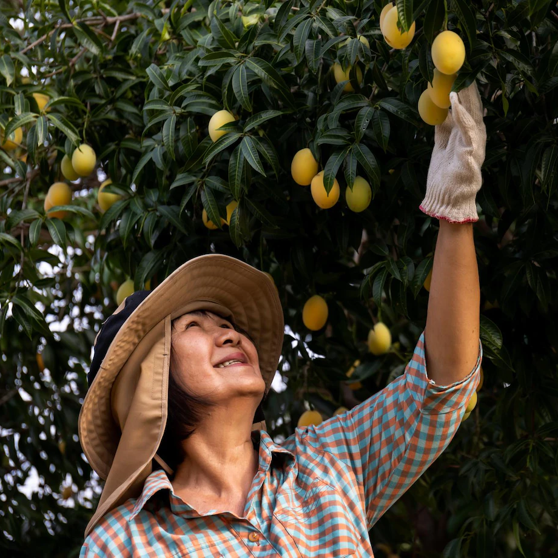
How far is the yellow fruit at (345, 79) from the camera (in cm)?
233.8
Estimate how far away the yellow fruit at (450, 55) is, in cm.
168.8
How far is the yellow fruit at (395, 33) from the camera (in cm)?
181.2
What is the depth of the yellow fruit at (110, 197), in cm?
284.8
